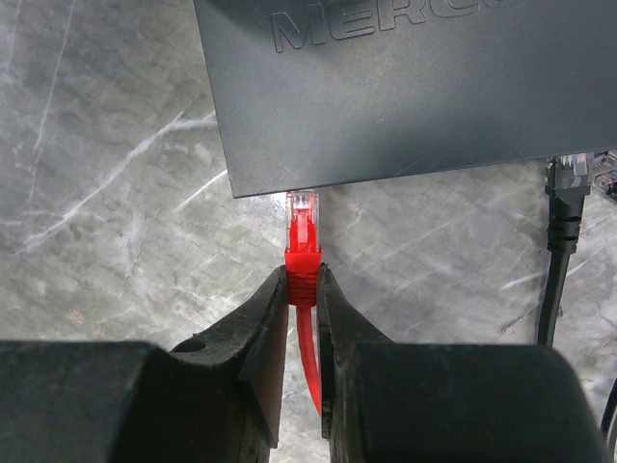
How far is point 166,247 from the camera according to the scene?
0.175m

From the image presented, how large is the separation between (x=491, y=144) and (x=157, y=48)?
131mm

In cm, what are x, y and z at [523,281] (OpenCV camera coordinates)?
(8.2, 2.0, 14.9)

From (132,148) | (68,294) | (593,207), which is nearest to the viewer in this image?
(593,207)

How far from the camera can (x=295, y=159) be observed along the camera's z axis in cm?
12.7

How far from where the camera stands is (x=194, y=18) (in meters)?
0.145

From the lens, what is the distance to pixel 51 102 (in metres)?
0.166

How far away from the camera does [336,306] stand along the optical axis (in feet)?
0.330

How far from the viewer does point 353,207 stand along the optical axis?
154mm

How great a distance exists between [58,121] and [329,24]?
13.1 cm

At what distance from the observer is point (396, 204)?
0.492 feet

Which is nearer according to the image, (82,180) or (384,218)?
(384,218)

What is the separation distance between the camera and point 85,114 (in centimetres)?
16.4

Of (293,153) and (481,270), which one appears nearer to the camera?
(293,153)

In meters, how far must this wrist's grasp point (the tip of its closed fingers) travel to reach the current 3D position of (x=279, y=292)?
0.036

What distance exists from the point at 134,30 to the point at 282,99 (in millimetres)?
78

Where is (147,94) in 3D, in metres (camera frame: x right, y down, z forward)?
(-0.070, -0.056, 0.157)

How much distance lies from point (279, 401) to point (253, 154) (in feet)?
0.258

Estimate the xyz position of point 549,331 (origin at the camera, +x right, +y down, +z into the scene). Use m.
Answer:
(0.092, 0.040, 0.148)

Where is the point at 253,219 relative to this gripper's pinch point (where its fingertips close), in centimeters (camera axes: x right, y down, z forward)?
(-2.2, -2.3, 1.4)

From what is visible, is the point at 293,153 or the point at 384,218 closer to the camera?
the point at 293,153

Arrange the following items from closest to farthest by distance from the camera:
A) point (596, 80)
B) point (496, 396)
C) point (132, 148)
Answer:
1. point (496, 396)
2. point (596, 80)
3. point (132, 148)

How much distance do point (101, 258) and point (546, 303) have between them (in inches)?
7.76

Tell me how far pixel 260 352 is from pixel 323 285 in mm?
47

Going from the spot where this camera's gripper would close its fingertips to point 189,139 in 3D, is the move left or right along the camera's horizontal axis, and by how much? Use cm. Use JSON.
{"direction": "left", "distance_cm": 4.8}

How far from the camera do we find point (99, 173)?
0.171 m

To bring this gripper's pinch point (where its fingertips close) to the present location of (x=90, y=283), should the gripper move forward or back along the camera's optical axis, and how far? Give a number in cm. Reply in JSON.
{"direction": "forward", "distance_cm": 3.9}
